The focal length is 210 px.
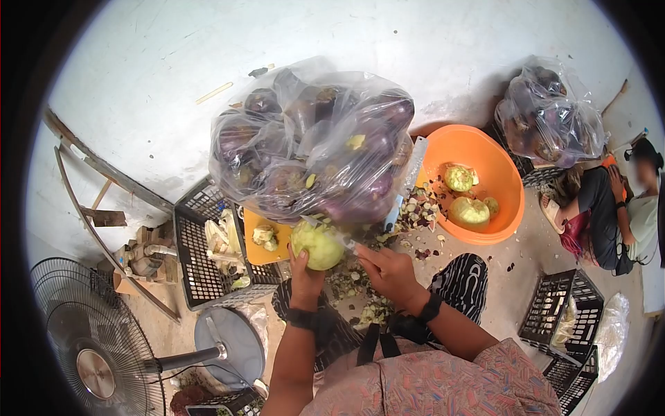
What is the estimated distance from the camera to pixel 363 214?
1.699ft

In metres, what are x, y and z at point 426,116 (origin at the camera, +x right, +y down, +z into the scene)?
(0.335, -0.465, 0.835)

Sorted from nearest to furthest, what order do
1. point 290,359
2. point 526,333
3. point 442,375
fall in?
point 442,375 < point 290,359 < point 526,333

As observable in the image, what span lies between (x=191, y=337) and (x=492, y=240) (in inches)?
56.49

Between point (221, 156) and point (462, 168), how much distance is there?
35.41 inches

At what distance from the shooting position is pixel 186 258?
652 mm

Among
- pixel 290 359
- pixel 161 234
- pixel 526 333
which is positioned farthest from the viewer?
pixel 161 234

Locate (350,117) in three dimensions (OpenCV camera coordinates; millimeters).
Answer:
(-2, -195, 372)

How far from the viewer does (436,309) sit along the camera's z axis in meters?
0.326

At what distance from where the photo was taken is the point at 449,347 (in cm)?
28.5

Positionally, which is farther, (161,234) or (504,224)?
(161,234)

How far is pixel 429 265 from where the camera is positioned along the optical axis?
0.814m

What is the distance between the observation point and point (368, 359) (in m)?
0.346

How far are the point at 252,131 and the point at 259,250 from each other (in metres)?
0.340

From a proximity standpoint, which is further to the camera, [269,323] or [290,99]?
[269,323]

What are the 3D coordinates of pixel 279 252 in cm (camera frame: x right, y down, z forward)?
(-20.4, 9.1, 57.8)

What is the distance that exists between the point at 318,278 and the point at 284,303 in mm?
95

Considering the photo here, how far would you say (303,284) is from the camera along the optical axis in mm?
379

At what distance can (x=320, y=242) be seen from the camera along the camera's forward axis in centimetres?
36.5

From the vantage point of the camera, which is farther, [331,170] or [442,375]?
[331,170]

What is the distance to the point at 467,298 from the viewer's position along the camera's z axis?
16.06 inches

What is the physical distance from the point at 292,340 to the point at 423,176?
551mm

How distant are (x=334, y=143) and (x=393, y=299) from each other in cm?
29.6
